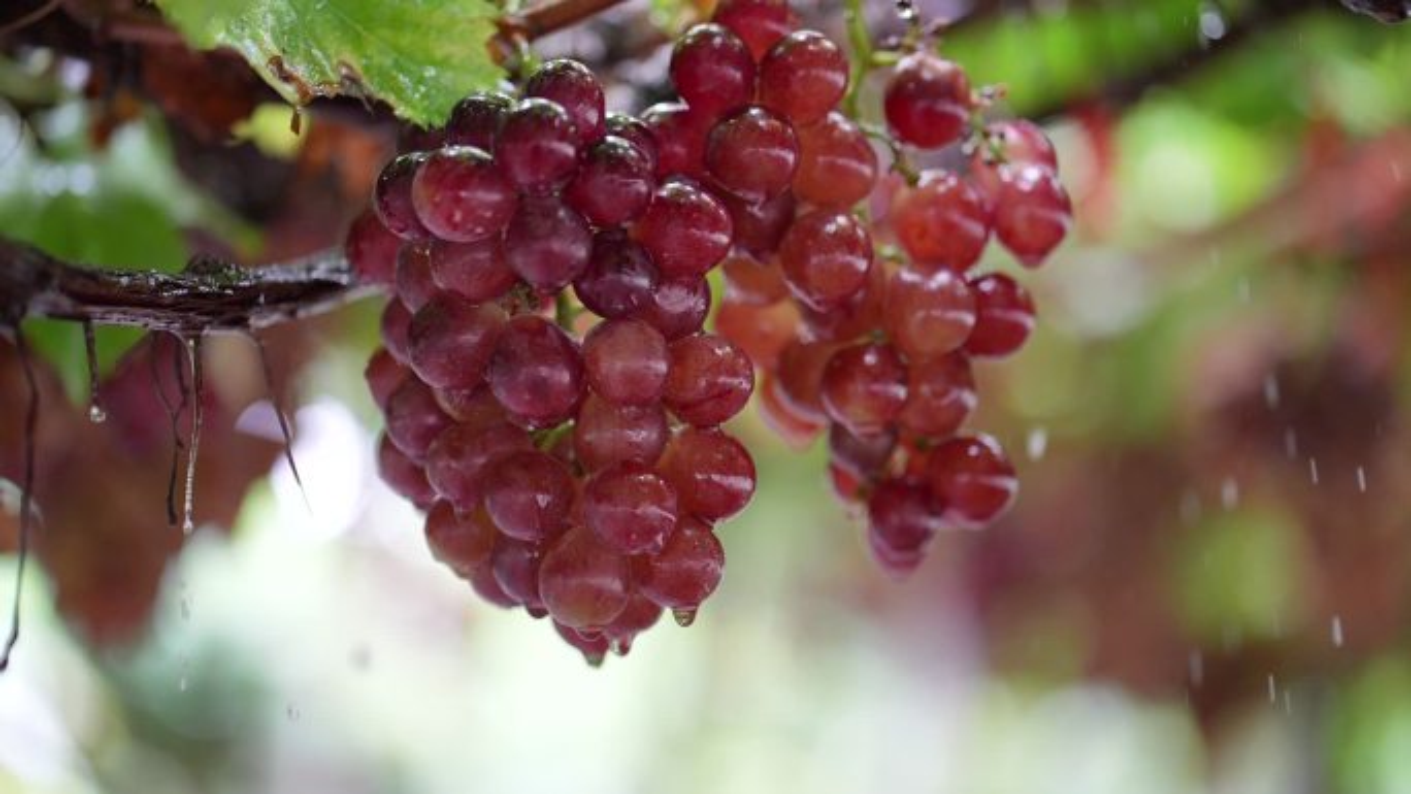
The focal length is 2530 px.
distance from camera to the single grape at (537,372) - 18 in
